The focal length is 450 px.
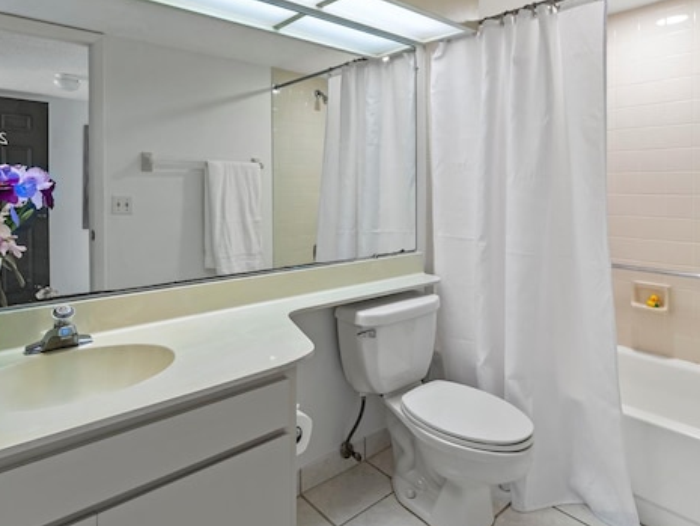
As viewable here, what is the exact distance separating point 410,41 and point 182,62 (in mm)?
1100

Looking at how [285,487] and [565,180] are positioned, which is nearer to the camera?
[285,487]

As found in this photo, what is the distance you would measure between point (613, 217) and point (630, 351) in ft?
2.42

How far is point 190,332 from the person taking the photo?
1341mm

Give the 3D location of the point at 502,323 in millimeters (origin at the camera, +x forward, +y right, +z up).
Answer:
(2001, 664, -260)

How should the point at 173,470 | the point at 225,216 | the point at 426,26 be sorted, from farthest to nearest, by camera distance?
the point at 426,26 > the point at 225,216 > the point at 173,470

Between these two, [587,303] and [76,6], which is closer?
[76,6]

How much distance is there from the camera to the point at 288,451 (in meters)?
1.14

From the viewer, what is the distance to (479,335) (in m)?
2.01

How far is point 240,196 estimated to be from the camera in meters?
1.70

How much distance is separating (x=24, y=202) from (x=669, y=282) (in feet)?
9.12

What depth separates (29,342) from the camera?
1.21 metres

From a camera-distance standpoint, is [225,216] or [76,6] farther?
[225,216]

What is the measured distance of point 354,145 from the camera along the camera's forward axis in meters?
2.12

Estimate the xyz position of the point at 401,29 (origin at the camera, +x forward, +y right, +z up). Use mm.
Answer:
(2027, 234, 1074)

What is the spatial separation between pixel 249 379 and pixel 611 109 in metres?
2.51

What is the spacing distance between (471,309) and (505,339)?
8.0 inches

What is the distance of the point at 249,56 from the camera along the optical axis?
1673 millimetres

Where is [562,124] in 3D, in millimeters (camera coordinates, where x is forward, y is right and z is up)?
(1790, 846, 555)

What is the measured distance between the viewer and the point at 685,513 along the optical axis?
66.3 inches

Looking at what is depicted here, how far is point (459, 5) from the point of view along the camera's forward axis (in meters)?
2.00

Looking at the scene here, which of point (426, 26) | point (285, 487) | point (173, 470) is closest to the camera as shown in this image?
point (173, 470)

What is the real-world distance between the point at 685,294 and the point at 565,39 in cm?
147
